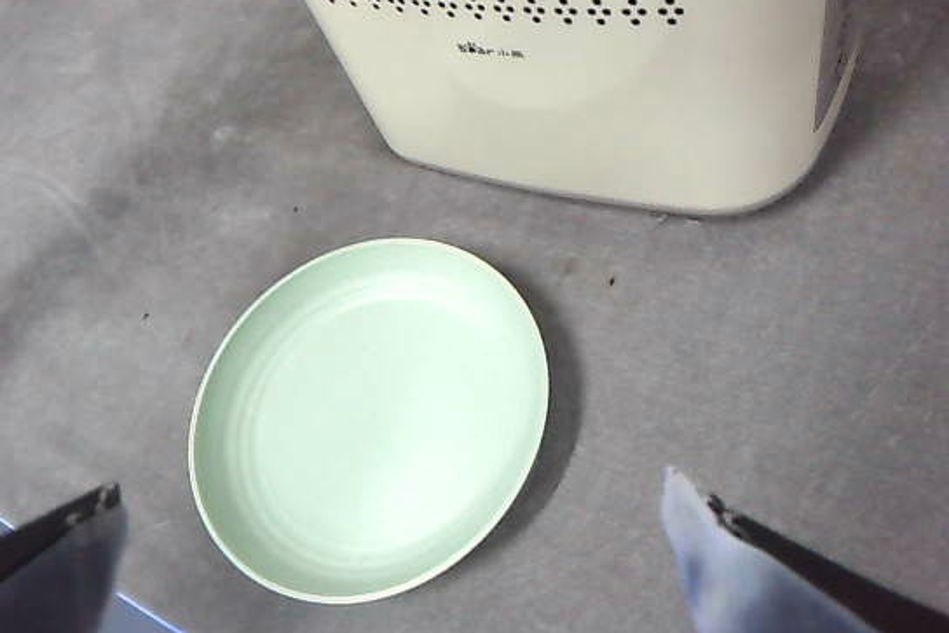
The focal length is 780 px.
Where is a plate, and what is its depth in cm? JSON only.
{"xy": [368, 417], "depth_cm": 41.6}
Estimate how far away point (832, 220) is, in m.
0.381
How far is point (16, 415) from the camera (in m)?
0.521
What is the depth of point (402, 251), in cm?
43.6
